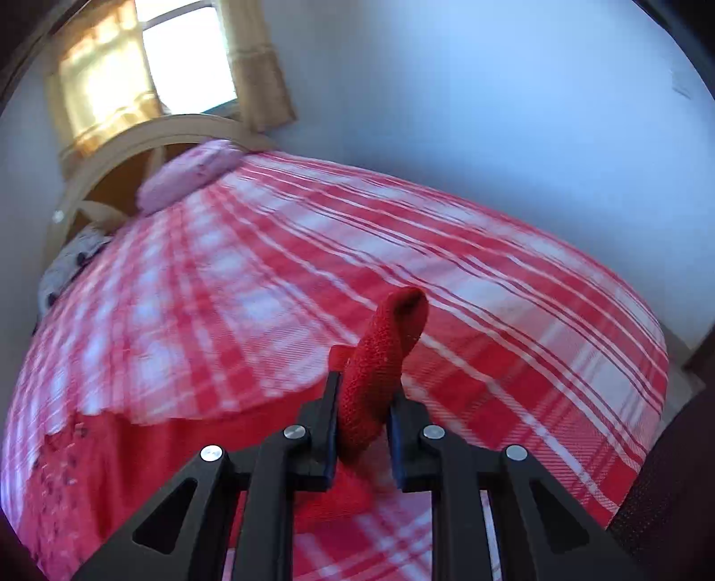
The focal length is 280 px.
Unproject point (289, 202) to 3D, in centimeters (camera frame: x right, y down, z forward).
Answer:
(-15.7, -23.3, 56.3)

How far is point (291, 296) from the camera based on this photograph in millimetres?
325

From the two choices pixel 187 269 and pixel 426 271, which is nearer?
pixel 426 271

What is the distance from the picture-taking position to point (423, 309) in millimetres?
118

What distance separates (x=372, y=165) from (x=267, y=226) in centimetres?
147.6

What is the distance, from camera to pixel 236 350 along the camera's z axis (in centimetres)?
27.8

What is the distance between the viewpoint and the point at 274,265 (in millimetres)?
386

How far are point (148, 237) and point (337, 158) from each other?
145.0 centimetres

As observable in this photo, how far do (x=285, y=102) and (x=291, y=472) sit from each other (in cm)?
182.5

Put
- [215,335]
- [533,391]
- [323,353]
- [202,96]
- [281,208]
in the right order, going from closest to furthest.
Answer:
[533,391] → [323,353] → [215,335] → [281,208] → [202,96]

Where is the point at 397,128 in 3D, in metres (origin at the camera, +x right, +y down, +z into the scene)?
(0.215, -1.015, 1.312)

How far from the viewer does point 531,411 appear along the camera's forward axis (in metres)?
0.172

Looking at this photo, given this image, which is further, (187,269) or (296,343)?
(187,269)

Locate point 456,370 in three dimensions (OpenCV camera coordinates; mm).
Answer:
(80, 52, 212)

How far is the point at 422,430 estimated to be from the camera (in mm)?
74

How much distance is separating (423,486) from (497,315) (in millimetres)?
223

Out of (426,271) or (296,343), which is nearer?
(296,343)

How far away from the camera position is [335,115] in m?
1.561

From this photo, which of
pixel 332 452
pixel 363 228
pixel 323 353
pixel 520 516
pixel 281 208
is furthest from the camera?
pixel 281 208

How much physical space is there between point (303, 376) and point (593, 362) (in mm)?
272

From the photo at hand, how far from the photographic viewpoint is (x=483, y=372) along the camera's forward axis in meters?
0.206

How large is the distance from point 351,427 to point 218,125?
1.744 m

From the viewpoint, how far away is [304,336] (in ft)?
0.894
